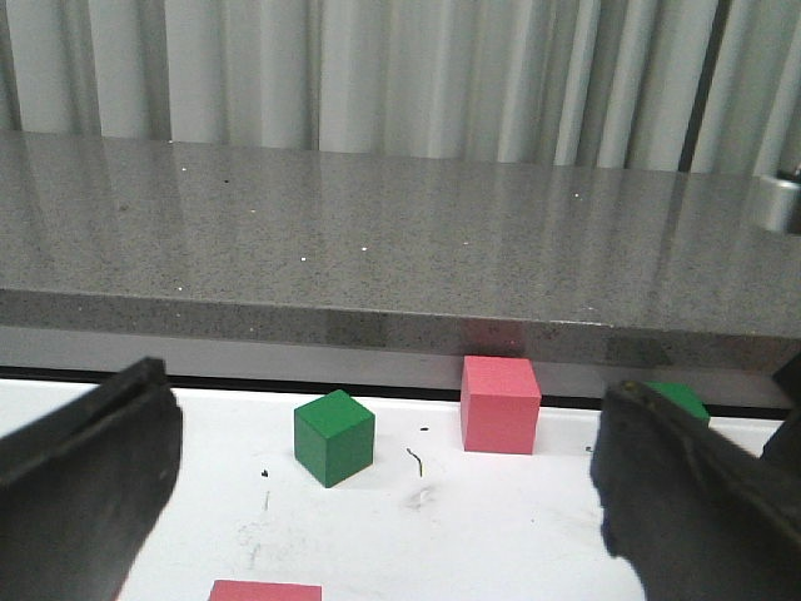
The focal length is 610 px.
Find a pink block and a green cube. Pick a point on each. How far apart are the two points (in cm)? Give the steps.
Pink block: pixel (502, 397), depth ≈ 51.0 cm
Green cube: pixel (334, 428), depth ≈ 47.6 cm
Gap in the image plane ≈ 13.7 cm
Depth gap = 51.0 - 47.6 = 3.4 cm
Total distance = sqrt(gap in the image plane^2 + depth gap^2) = sqrt(13.7^2 + 3.4^2) = 14.1 cm
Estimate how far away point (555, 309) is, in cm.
58.3
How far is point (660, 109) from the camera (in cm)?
112.2
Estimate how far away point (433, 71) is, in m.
1.095
